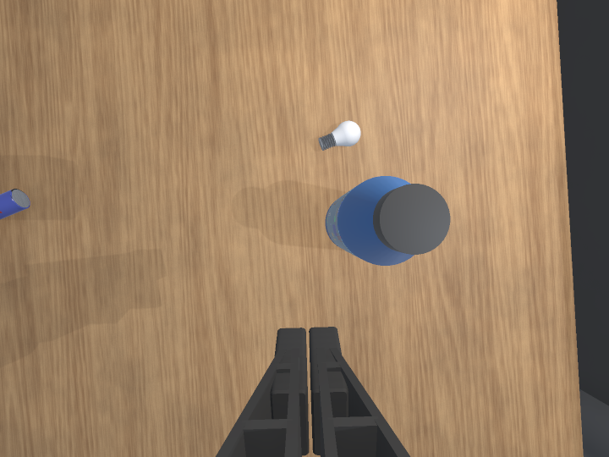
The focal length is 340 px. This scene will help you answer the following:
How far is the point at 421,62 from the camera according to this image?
29.9cm

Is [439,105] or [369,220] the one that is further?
[439,105]

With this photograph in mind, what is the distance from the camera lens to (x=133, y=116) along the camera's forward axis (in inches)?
11.60

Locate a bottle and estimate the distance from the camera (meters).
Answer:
(394,220), 0.141 meters

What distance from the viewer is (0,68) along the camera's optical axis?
292 mm

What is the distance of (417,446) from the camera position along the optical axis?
0.990ft

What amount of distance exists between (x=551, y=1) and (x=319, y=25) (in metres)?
0.209

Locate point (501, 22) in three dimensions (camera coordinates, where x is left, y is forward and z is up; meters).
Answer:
(-0.175, 0.300, 0.184)

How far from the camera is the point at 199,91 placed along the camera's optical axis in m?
0.296

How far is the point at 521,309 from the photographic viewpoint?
0.302 m

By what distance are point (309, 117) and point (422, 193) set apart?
0.183m

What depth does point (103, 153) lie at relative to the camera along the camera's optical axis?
0.966 ft

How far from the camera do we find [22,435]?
29.5 cm

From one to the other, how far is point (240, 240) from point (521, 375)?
0.917ft

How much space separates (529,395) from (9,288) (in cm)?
47.1

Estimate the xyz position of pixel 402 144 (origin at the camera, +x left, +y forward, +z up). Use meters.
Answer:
(-0.087, 0.299, 0.075)

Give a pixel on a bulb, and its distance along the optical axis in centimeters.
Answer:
(342, 135), 28.0 centimeters

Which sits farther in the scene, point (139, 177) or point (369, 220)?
point (139, 177)
